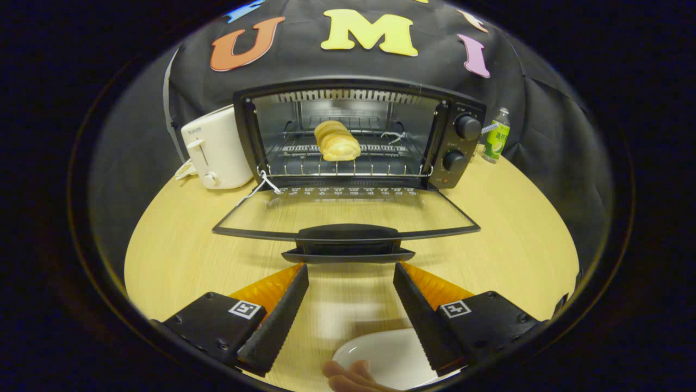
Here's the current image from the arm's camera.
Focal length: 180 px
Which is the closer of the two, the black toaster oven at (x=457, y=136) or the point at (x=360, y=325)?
The point at (x=360, y=325).
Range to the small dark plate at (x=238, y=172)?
Not found.
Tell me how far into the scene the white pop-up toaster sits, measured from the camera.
Approx. 198 millimeters.
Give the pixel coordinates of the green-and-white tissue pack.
Not visible.
